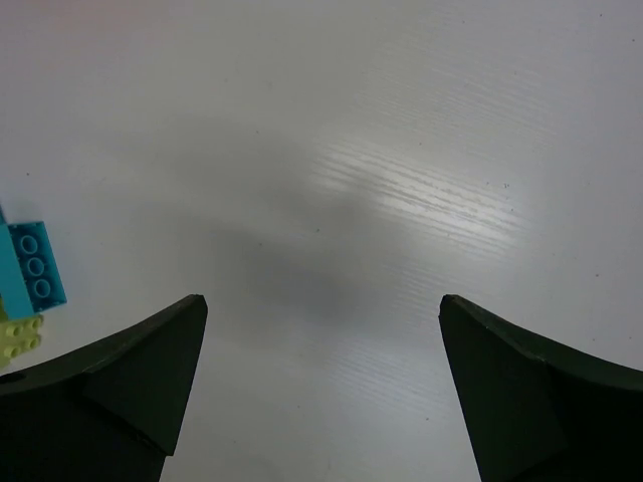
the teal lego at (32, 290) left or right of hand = Left
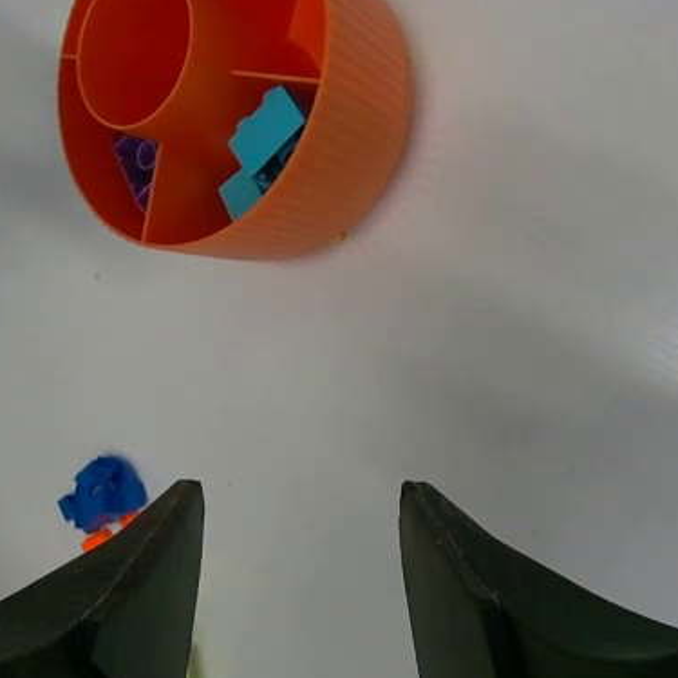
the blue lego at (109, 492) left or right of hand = Left
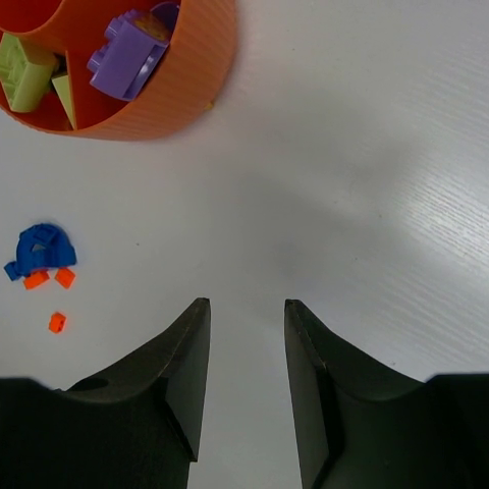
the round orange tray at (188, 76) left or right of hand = Left
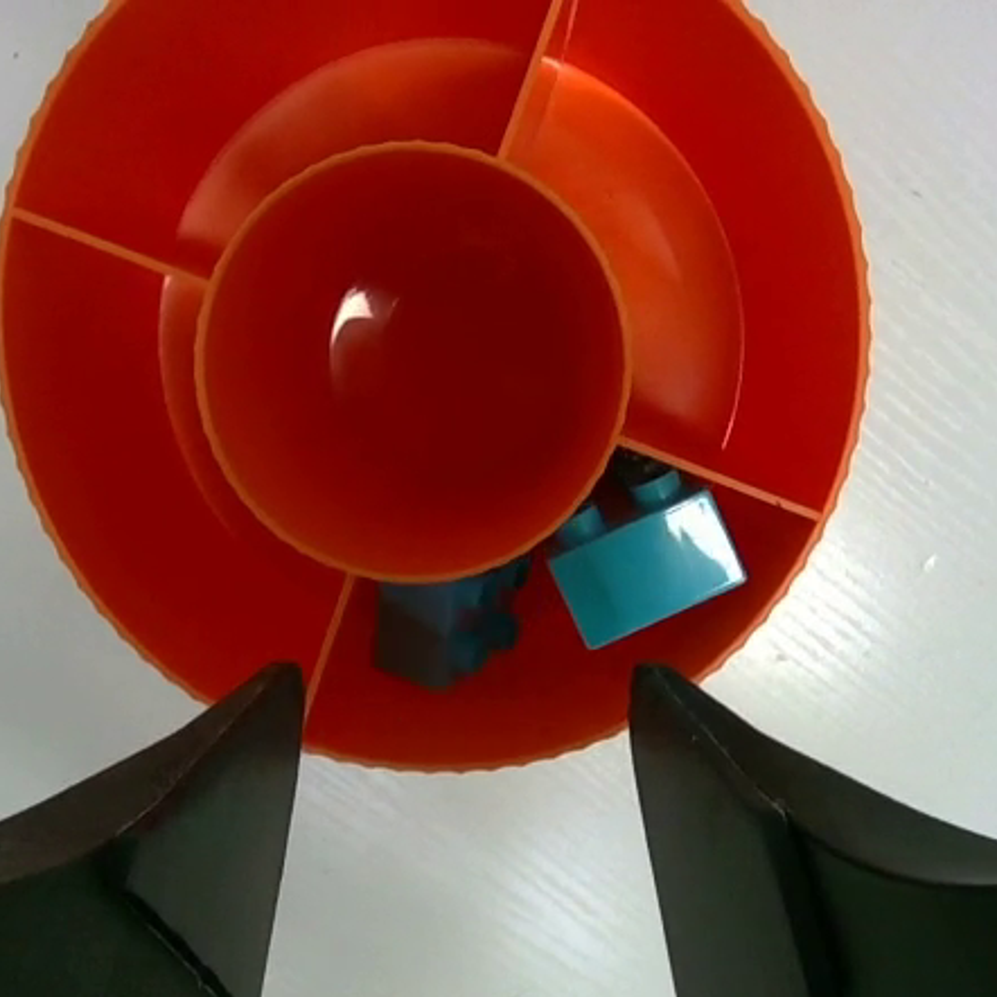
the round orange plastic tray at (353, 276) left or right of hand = Left
